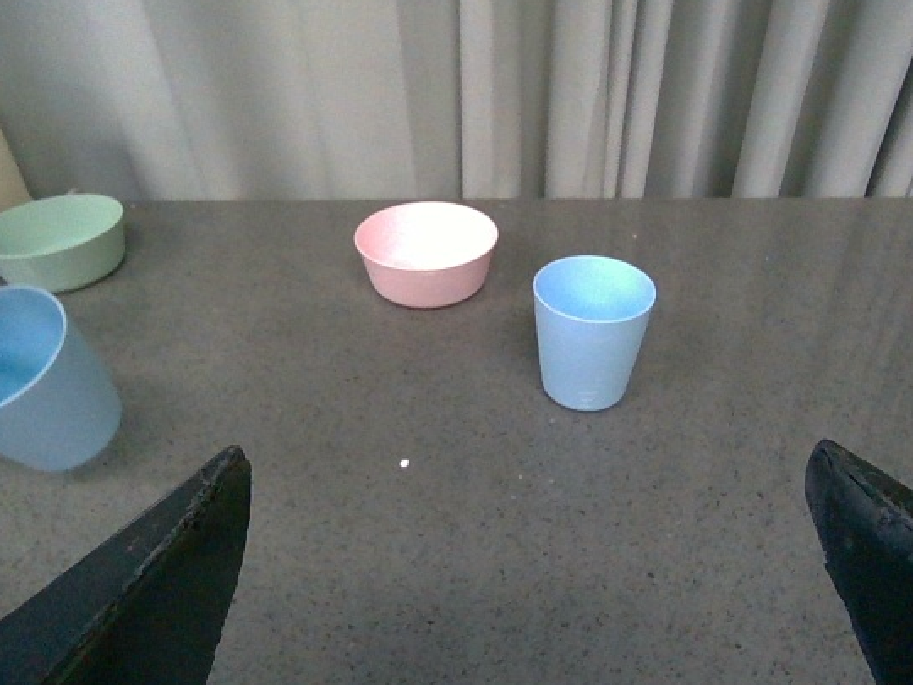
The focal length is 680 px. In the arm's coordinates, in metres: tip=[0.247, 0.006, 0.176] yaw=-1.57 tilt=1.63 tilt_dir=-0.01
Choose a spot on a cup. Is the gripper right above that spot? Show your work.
Cup: at (592, 298)
Spot straight below the gripper: below the image
Gap right in the image ≈ 0.076 m
Gap up in the image ≈ 0.347 m
Image right, in the arm's axes = (cos(yaw), sin(yaw)) = (cos(-1.57), sin(-1.57)) = (0.001, -1.000)
Image up, in the arm's axes = (-sin(yaw), cos(yaw)) = (1.000, 0.001)
Move = gap right × image right + gap up × image up = 0.076 × (0.001, -1.000) + 0.347 × (1.000, 0.001) = (0.347, -0.076) m
New position = tip + move = (0.247, 0.006) + (0.347, -0.076) = (0.594, -0.070) m
Length of the move = √(0.347² + (-0.076)²) = 0.355 m
Lined up (within 0.02 m)? 0.355 ≥ 0.02, so no
